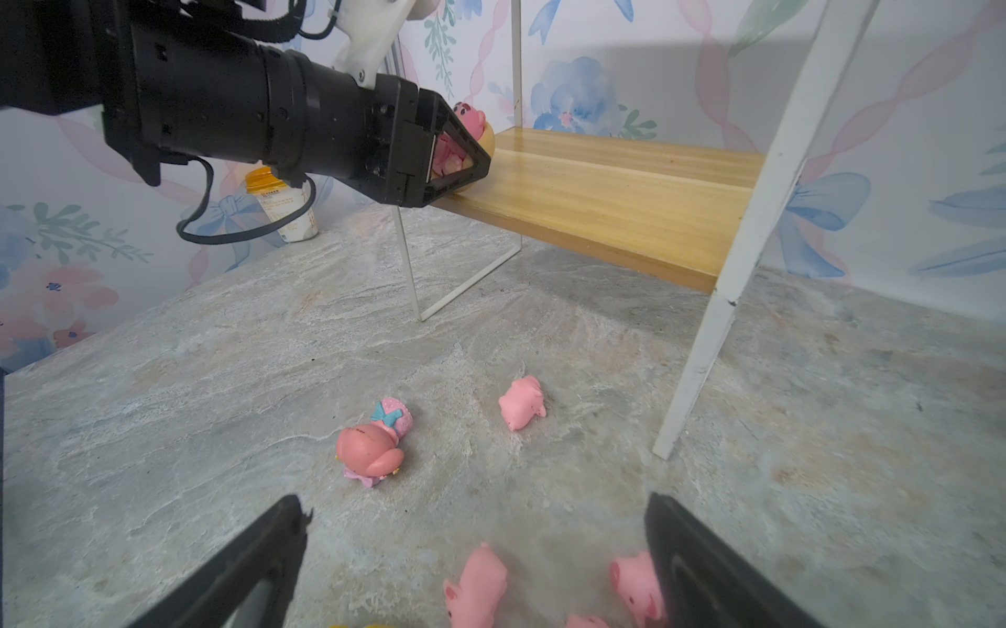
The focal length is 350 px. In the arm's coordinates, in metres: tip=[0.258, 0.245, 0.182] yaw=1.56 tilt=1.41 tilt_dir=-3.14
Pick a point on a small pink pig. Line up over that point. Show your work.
Small pink pig: pixel (473, 598)
Going straight down, the gripper lands: below the image
Error right in the image ≈ -0.017 m
Error up in the image ≈ 0.026 m
Image right, in the arm's axes = (cos(yaw), sin(yaw)) = (cos(1.56), sin(1.56)) = (0.011, 1.000)
Image up, in the arm's axes = (-sin(yaw), cos(yaw)) = (-1.000, 0.011)
Move = error right × image right + error up × image up = -0.017 × (0.011, 1.000) + 0.026 × (-1.000, 0.011) = (-0.026, -0.017) m
Goal = tip + move = (0.258, 0.245) + (-0.026, -0.017) = (0.232, 0.228) m
Length of the move = √((-0.026)² + (-0.017)²) = 0.031 m
Already lined up (within 0.02 m)? 0.031 ≥ 0.02, so no
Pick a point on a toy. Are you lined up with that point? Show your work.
Toy: pixel (522, 402)
Going straight down, the gripper lands: below the image
Error right in the image ≈ 0.020 m
Error up in the image ≈ 0.154 m
Image right, in the arm's axes = (cos(yaw), sin(yaw)) = (cos(1.56), sin(1.56)) = (0.011, 1.000)
Image up, in the arm's axes = (-sin(yaw), cos(yaw)) = (-1.000, 0.011)
Move = error right × image right + error up × image up = 0.020 × (0.011, 1.000) + 0.154 × (-1.000, 0.011) = (-0.154, 0.022) m
Goal = tip + move = (0.258, 0.245) + (-0.154, 0.022) = (0.104, 0.267) m
Length of the move = √((-0.154)² + 0.022²) = 0.156 m
Lined up (within 0.02 m)? 0.156 ≥ 0.02, so no
